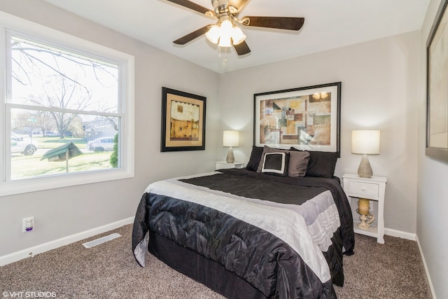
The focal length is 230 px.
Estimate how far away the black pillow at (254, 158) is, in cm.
338.7
